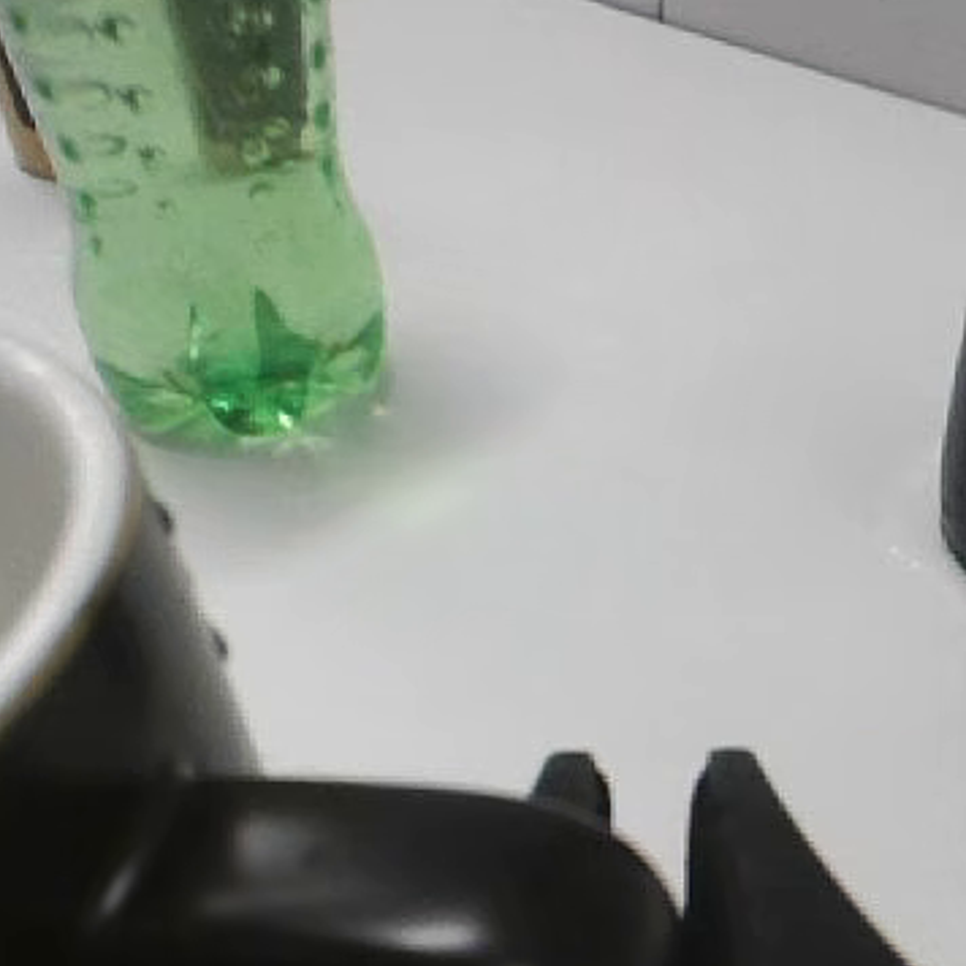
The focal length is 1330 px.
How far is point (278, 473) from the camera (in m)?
0.266
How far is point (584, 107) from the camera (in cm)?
41.3
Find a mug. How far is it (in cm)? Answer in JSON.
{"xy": [80, 937], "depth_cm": 7.2}
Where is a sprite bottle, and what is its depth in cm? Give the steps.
Location: (232, 294)
Edge pixels: (73, 223), (343, 174)
Span in the image = sqrt((343 - 73)^2 + (223 - 174)^2) = 274 px
Physical span ≈ 5.0 cm
Depth = focal length * physical span / span in the image = 1330 * 5.0 / 274 = 24.3 cm
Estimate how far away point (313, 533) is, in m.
0.251
